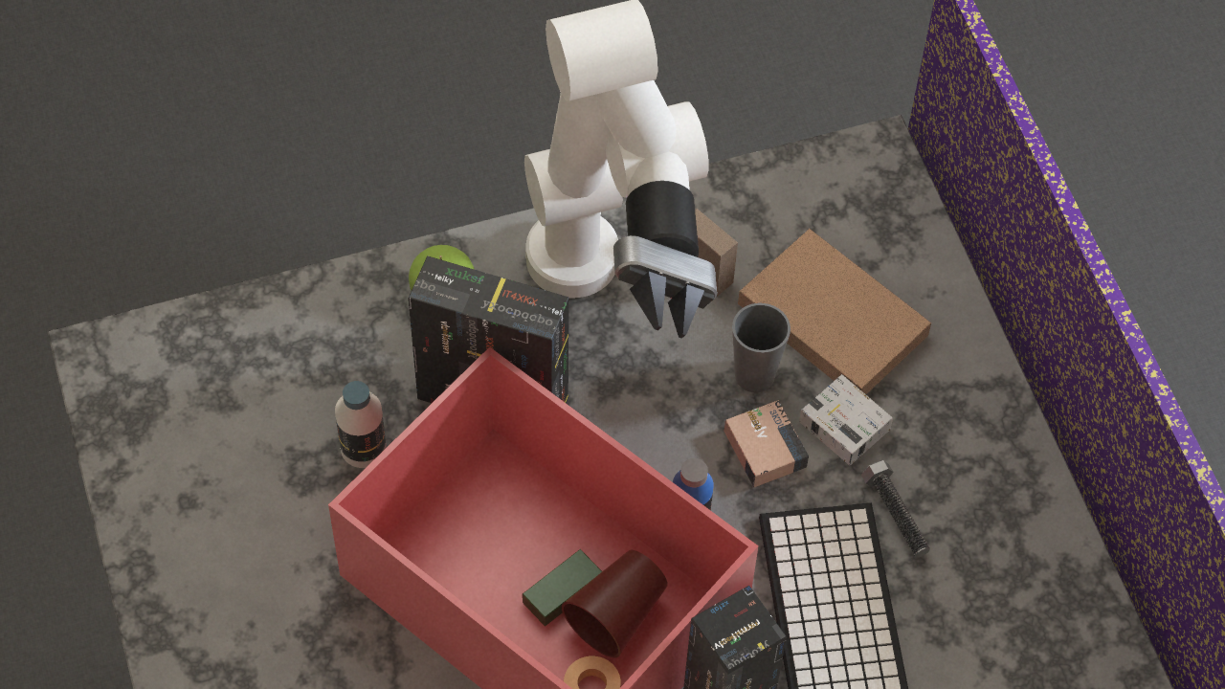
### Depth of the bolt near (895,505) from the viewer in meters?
Roughly 2.83m.

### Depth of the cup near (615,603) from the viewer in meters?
Roughly 2.69m.

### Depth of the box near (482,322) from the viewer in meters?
Roughly 2.72m.

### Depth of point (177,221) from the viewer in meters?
Roughly 3.91m.

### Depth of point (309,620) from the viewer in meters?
Roughly 2.76m.

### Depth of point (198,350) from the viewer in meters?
Roughly 2.94m.

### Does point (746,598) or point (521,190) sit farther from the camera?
Point (521,190) is farther.

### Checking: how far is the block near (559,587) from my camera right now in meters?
Looks like 2.76m.

